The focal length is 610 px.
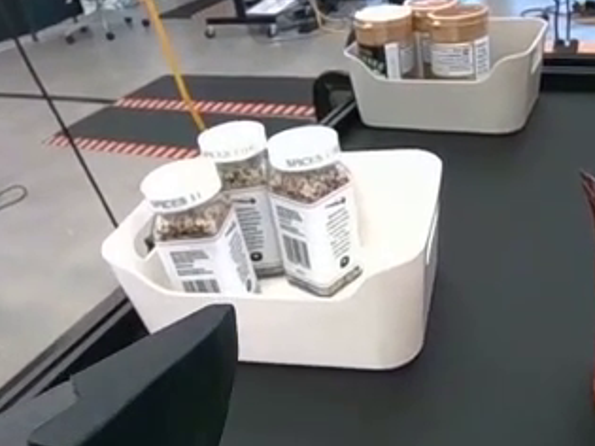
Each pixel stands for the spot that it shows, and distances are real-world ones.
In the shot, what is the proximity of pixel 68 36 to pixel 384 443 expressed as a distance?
5349 mm

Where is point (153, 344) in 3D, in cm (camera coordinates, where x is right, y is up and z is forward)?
(-2.0, -1.7, 8.9)

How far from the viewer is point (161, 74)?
3891 millimetres

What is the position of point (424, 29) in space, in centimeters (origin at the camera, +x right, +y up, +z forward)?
(12.8, 19.4, 60.6)

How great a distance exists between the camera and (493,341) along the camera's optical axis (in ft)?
1.190

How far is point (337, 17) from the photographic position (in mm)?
4394

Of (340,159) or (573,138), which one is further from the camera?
(573,138)

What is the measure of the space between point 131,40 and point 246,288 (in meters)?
4.801

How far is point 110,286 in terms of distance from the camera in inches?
80.82

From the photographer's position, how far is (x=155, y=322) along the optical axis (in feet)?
1.242

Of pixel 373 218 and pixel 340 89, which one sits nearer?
pixel 373 218

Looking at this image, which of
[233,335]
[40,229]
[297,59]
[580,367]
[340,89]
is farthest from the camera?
[297,59]

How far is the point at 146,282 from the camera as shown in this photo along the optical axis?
36.6 cm

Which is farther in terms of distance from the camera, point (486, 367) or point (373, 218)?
point (373, 218)

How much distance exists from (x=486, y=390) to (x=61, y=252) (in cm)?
217.6

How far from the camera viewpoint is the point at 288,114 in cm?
295.2

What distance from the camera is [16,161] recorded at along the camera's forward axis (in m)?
3.136

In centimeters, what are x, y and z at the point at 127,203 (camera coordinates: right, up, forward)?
(-65.1, 7.6, 246.2)

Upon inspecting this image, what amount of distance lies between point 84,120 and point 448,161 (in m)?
3.157

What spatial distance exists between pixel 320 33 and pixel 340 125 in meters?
3.641

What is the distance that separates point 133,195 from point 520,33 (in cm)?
206.7

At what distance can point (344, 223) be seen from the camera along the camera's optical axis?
402 mm

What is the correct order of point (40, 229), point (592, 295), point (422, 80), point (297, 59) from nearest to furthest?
point (592, 295) → point (422, 80) → point (40, 229) → point (297, 59)
